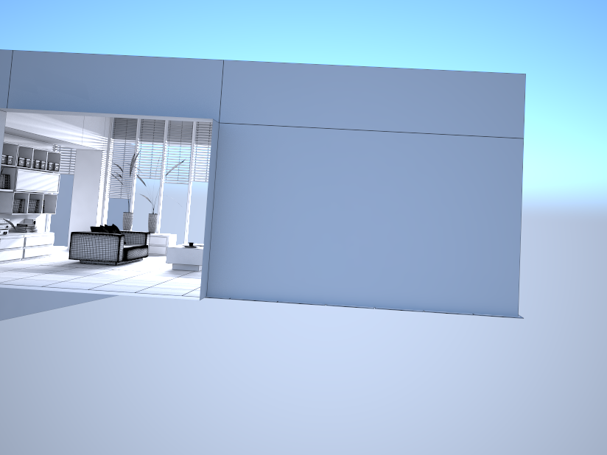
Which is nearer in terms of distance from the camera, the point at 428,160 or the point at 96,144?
the point at 428,160

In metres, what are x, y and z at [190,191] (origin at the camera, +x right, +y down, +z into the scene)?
(-2.55, -0.82, 14.74)

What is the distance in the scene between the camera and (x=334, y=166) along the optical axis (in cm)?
826

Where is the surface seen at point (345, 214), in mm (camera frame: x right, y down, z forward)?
(529, -163, 8254)

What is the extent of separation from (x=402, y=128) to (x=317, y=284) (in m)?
2.25

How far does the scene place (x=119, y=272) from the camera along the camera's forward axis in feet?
35.0

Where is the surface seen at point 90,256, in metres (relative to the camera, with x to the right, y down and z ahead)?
(-3.68, 0.49, 11.52)

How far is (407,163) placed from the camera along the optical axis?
8174 millimetres

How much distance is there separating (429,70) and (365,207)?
1952mm

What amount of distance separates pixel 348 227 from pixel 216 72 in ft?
8.67

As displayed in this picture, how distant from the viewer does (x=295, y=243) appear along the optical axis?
8.32m

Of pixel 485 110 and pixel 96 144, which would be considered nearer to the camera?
pixel 485 110

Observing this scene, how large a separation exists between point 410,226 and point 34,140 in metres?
8.20

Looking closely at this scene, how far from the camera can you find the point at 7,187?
1156 centimetres

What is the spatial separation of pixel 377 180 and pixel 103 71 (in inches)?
152

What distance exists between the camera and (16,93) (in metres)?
8.58

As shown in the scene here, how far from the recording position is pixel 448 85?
8.11 m

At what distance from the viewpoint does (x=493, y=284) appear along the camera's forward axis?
26.7 feet

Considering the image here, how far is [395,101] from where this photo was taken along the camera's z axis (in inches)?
322

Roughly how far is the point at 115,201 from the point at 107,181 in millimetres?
11573
